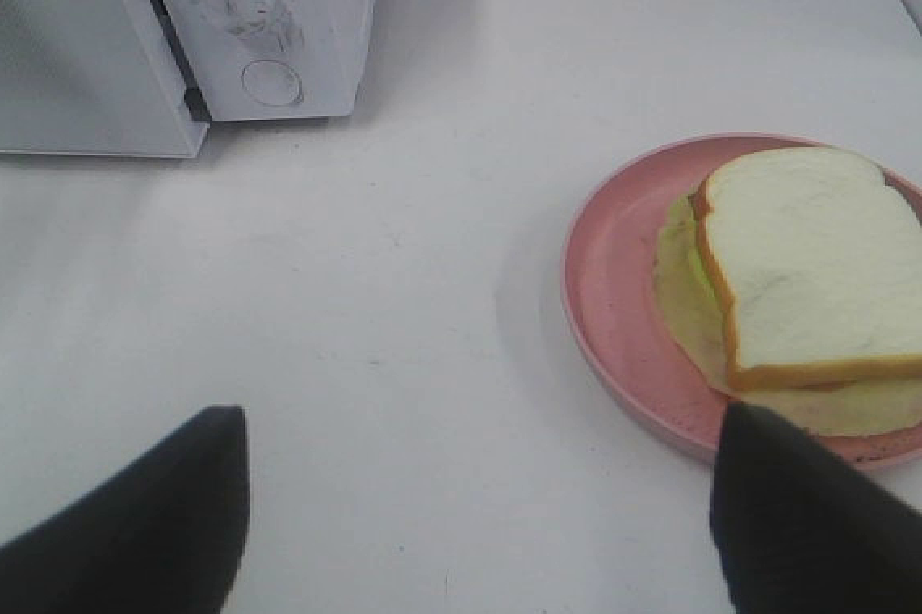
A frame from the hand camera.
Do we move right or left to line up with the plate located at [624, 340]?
right
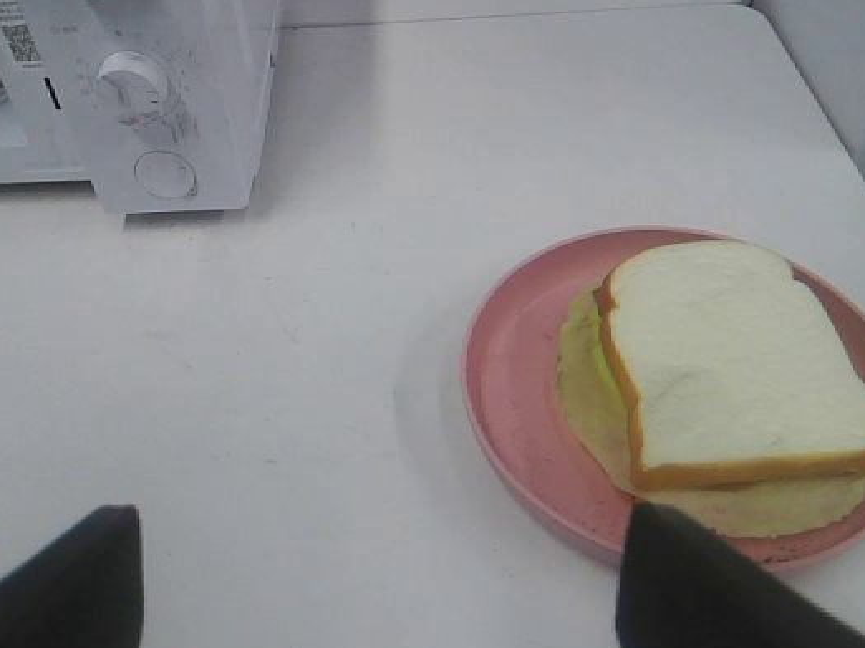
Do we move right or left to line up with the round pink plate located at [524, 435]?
right
